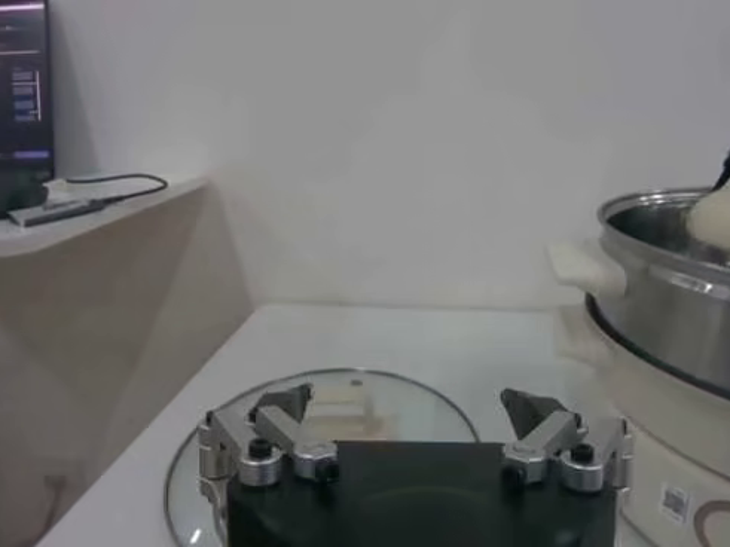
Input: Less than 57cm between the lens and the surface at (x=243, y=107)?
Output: No
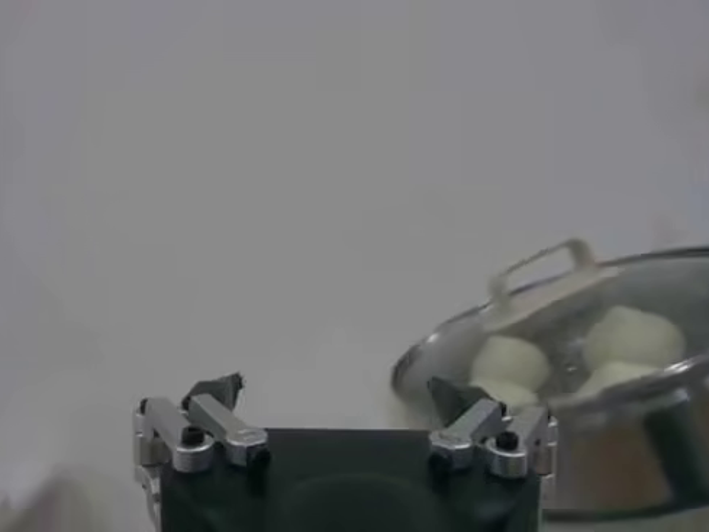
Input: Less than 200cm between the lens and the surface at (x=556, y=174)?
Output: Yes
